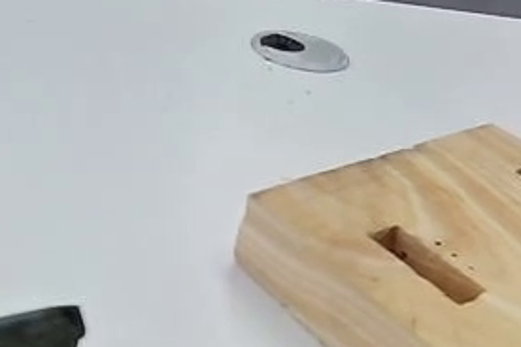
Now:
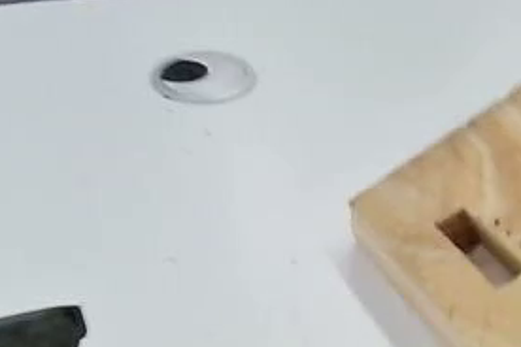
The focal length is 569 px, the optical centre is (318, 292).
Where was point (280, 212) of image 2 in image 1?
hidden
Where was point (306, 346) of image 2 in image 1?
hidden
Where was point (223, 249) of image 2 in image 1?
hidden
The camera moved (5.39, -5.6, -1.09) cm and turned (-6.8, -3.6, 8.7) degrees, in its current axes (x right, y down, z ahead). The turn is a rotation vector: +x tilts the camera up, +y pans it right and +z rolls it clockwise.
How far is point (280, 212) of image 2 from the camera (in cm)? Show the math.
Same point in image 1: hidden, so can't triangulate
Estimated depth ≈ 25.7 cm
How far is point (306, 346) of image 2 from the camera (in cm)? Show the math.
Same point in image 1: hidden, so can't triangulate
Estimated depth ≈ 20.7 cm
